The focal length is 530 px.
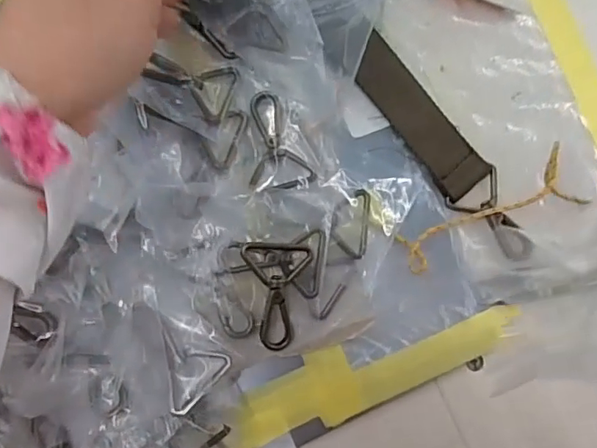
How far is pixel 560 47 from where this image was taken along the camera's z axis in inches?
15.24

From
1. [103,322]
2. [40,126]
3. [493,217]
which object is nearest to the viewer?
[40,126]

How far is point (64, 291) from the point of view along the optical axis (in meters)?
0.28

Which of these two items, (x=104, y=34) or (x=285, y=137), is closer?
(x=104, y=34)

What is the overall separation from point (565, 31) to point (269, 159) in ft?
0.77

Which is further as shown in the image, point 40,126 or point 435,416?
point 435,416

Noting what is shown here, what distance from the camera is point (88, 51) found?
0.18 meters

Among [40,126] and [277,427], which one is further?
[277,427]

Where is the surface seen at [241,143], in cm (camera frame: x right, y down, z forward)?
(-3.5, -4.9, 32.5)

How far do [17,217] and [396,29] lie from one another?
10.94 inches

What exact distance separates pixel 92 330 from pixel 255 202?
119 millimetres

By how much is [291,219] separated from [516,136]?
6.54 inches

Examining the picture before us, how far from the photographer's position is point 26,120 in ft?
0.53

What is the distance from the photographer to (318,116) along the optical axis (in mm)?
336

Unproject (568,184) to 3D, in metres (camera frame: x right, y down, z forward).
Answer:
(0.173, -0.025, 0.347)

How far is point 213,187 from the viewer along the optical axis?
1.035ft

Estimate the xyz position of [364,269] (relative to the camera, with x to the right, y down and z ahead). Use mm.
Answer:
(41, 28, 325)

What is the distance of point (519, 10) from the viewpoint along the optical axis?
37.7 cm

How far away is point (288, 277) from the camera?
310 mm

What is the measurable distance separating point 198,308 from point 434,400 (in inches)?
6.21

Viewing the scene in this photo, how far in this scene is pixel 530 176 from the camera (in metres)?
0.35

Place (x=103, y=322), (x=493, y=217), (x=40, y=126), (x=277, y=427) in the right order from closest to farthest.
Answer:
1. (x=40, y=126)
2. (x=103, y=322)
3. (x=277, y=427)
4. (x=493, y=217)

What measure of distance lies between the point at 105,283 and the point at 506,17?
31.8 cm
